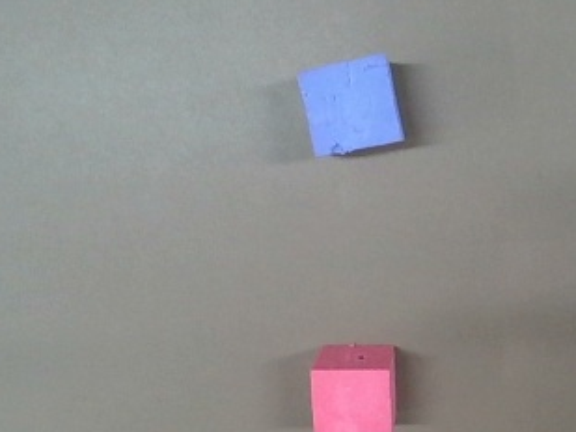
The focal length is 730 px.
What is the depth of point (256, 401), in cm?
61.1
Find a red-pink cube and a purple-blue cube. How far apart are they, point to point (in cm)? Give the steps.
Red-pink cube: pixel (351, 393), depth ~ 54.3 cm
Purple-blue cube: pixel (351, 105), depth ~ 49.3 cm
Gap across the image ~ 20.3 cm
Depth gap = 54.3 - 49.3 = 5.0 cm
Distance = sqrt(gap across the image**2 + depth gap**2) = sqrt(20.3**2 + 5.0**2) = 20.9 cm
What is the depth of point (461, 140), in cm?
55.1
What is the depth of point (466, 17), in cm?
53.0
